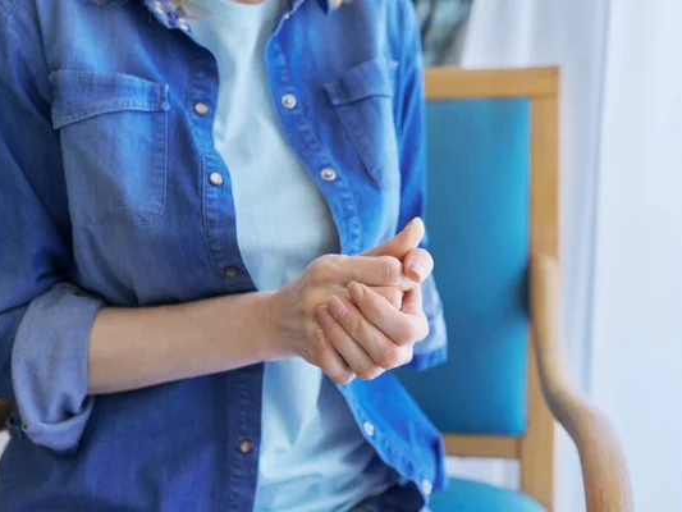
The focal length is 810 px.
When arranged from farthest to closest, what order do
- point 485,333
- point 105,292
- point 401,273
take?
point 485,333
point 105,292
point 401,273

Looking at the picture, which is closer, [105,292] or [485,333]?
[105,292]

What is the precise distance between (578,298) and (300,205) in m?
0.56

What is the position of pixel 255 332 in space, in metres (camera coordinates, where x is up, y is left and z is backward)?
(-0.06, 0.07, -0.65)

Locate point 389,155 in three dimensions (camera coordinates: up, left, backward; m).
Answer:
(0.09, -0.04, -0.74)

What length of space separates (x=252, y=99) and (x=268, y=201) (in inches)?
3.7

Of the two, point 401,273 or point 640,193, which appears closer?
point 401,273

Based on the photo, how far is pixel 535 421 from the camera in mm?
958

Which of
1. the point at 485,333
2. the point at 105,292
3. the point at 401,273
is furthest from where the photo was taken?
the point at 485,333

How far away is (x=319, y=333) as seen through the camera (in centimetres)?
59

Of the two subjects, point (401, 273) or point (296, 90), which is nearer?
point (401, 273)

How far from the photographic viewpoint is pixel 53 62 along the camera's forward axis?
25.0 inches

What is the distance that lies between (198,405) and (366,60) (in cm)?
34

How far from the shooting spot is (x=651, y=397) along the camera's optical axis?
40.7 inches

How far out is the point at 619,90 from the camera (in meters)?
1.02

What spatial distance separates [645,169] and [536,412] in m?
0.34

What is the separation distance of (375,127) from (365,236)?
103 millimetres

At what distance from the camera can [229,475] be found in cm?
67

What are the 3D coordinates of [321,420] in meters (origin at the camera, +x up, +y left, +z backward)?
(-0.15, 0.02, -0.72)

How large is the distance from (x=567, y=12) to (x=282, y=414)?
26.8 inches

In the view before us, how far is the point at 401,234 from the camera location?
23.4 inches

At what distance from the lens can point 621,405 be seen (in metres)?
1.08

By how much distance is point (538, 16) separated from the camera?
1087 millimetres
